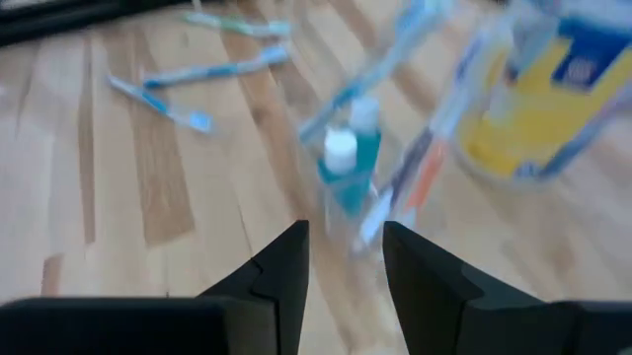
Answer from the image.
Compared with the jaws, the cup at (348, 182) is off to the right.
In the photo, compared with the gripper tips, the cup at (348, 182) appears higher.
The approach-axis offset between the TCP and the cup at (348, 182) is 14.4 cm.
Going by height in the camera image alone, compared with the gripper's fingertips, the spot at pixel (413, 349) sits lower.
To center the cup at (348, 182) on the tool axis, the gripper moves 1.5 cm to the right and 3.7 cm down.
